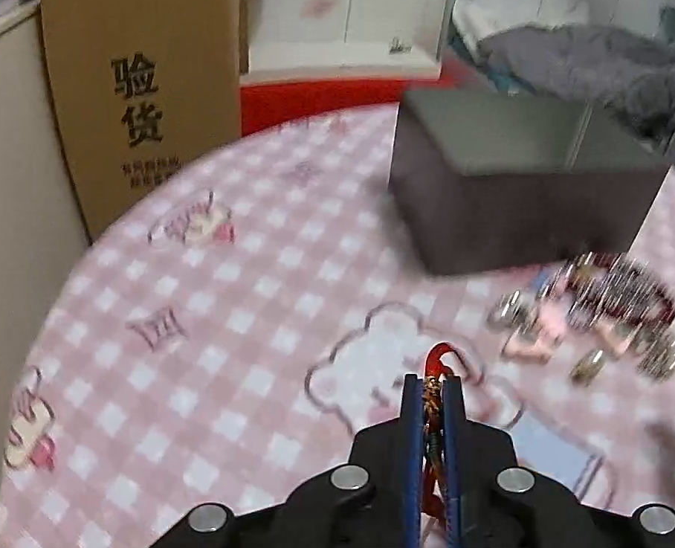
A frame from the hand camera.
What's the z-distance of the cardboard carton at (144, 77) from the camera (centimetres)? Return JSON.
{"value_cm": 88.1}
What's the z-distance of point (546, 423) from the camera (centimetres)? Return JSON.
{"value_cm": 17.2}
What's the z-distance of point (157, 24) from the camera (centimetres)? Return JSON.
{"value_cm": 80.6}
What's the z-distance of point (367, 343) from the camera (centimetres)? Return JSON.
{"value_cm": 20.5}
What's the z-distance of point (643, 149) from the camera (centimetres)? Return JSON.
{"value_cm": 22.4}
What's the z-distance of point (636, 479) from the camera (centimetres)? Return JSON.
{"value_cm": 14.7}
